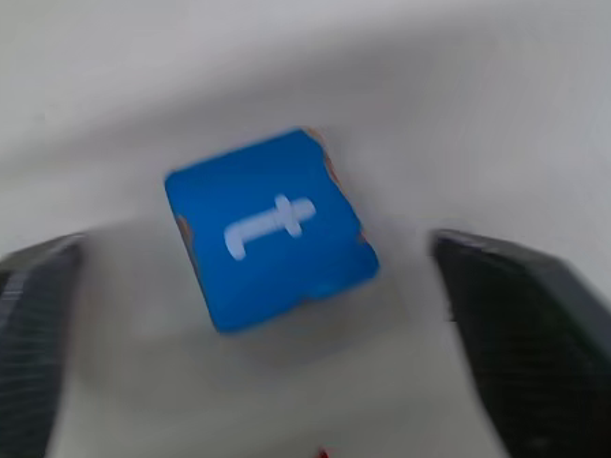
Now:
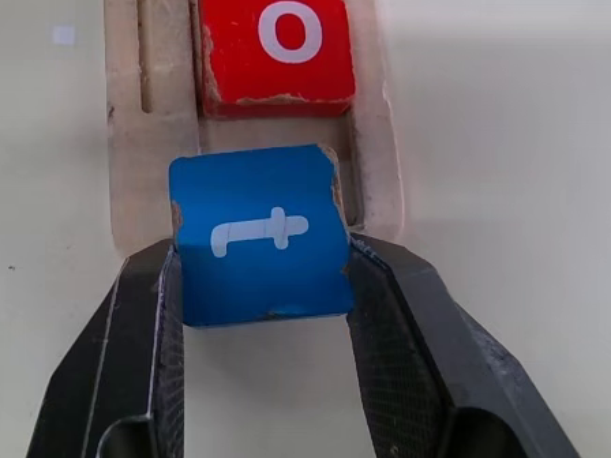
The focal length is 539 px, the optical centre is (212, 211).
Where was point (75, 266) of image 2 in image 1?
out of view
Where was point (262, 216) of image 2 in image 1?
moved
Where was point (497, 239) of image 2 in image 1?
out of view
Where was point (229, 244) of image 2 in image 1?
moved
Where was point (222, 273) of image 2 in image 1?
moved
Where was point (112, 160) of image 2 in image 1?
out of view
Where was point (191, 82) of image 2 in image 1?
out of view
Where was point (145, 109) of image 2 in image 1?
out of view
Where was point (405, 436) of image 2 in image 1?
on the gripper
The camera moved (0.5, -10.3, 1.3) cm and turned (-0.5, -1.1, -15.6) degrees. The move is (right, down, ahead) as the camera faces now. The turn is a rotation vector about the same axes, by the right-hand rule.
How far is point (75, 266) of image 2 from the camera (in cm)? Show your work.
In image 1: out of view, so can't triangulate
Estimated depth ≈ 11.1 cm
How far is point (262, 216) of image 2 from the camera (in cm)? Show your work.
In image 1: it moved, so can't triangulate
Estimated depth ≈ 9.4 cm
